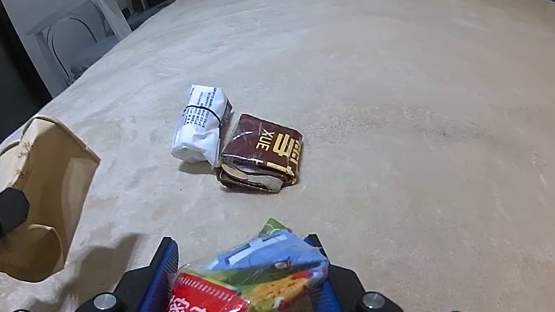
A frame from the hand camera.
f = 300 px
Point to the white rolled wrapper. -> (201, 129)
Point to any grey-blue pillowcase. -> I can't tell, because I don't see any grey-blue pillowcase.
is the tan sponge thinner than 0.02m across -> This image doesn't seem to have a tan sponge in it.
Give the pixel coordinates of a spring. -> I don't see the spring anywhere in the frame.
